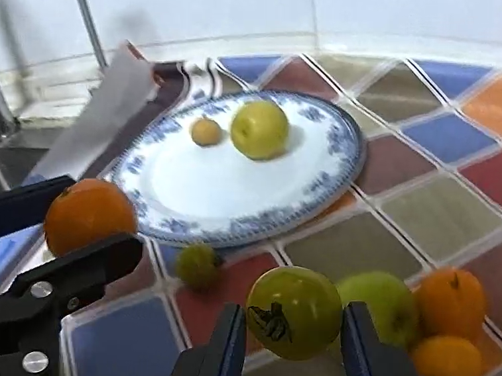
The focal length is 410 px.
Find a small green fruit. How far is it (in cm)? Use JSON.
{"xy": [199, 267], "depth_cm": 24.0}
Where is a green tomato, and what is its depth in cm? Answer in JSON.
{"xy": [296, 311], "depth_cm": 11.8}
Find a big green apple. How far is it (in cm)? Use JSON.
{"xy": [387, 308], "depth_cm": 17.7}
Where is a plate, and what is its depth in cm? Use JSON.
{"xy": [334, 172], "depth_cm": 31.1}
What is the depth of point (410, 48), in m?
0.40
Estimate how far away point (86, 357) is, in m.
0.22
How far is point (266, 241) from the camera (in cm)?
27.9
